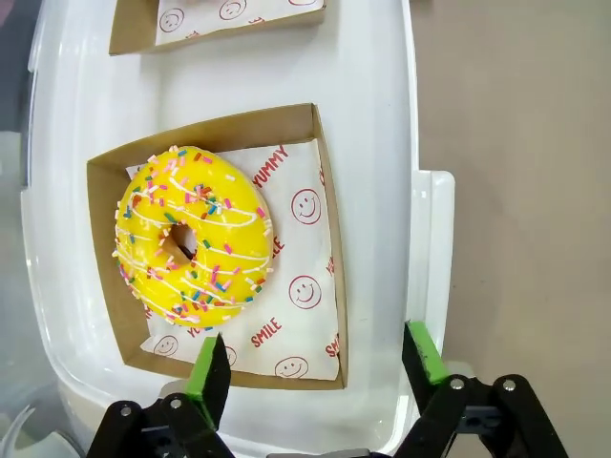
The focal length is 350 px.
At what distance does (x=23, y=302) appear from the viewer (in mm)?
219

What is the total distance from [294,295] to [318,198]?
2.06 inches

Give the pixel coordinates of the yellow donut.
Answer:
[191, 237]

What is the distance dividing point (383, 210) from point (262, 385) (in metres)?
0.106

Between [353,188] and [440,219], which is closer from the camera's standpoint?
[440,219]

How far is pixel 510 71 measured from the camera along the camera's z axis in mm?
144

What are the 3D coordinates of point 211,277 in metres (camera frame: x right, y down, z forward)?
(-0.044, 0.020, 0.156)

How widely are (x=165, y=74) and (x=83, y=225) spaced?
0.412 feet

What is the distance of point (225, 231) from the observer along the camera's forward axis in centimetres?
15.1

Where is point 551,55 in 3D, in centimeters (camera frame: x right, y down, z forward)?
(13.4, -9.7, 13.5)

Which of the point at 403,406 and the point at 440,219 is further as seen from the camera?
the point at 403,406

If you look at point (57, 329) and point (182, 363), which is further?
point (57, 329)

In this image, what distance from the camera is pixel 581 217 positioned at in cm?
14.4

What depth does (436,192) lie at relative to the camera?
0.464 ft

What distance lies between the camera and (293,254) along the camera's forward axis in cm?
17.8

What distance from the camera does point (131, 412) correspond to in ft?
0.284

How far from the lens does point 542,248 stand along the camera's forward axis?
0.153 meters

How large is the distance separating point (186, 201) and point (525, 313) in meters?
0.185
